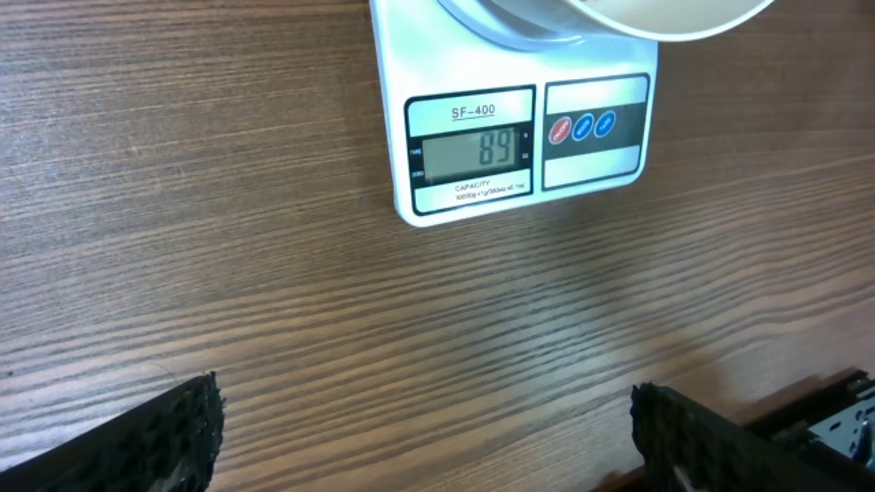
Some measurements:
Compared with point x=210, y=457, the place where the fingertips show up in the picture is higher.
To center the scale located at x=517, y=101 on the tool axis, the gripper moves 4 cm right and 4 cm up.
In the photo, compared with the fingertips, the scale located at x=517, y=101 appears higher.
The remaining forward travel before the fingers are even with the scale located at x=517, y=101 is 15 cm.
